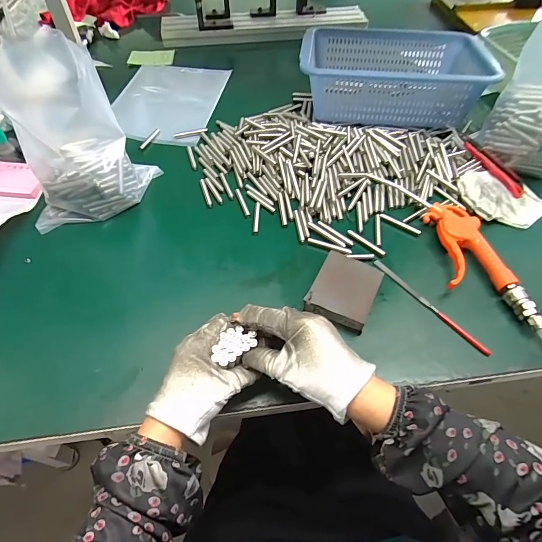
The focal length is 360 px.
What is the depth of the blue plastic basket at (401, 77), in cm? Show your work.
Edge pixels: (300, 69), (503, 75)
Physical span ≈ 36.0 cm
Span in pixels = √((503 - 300)² + (75 - 69)²) = 203 px
Distance from the camera = focal length · physical span / span in pixels = 360 · 36.0 / 203 = 63.8 cm
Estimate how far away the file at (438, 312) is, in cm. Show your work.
Edge pixels: (374, 260), (490, 355)
Physical span ≈ 17.5 cm
Span in pixels = √((490 - 374)² + (355 - 260)²) = 150 px
Distance from the camera = focal length · physical span / span in pixels = 360 · 17.5 / 150 = 42.0 cm
